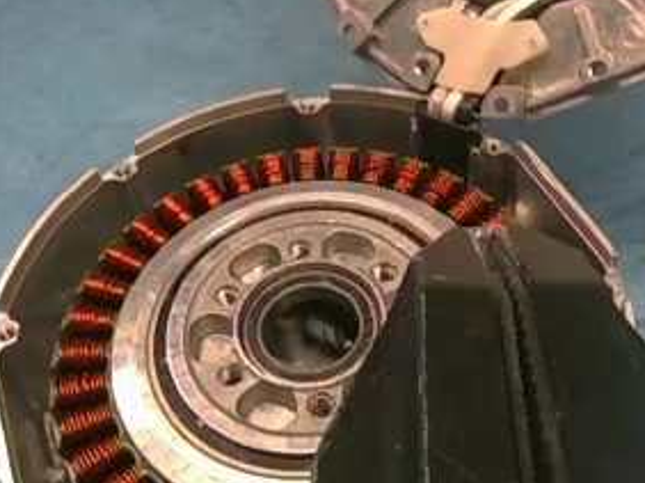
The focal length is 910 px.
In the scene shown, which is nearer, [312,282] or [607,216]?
[312,282]

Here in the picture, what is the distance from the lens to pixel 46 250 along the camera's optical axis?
0.153 m

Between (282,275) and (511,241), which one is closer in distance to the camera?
(511,241)

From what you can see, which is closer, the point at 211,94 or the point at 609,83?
the point at 609,83

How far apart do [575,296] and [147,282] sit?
3.50 inches

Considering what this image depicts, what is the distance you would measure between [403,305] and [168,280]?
0.255ft

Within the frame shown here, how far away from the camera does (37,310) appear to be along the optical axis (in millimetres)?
150

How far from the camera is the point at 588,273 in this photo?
8.1 cm

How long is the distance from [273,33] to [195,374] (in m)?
0.117

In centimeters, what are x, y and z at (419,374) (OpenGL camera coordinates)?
(0.8, -1.0, -7.1)

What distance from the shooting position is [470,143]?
16.0 cm

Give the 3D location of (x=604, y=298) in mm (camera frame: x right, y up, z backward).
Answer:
(24, -5, -78)

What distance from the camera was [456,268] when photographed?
0.082 metres

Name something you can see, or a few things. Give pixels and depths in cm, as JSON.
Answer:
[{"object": "housing", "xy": [195, 362], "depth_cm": 14.0}]

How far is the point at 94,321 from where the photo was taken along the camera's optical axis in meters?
0.149

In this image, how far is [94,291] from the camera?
0.153m

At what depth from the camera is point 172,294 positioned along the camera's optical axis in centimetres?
15.0

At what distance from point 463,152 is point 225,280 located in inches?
1.90
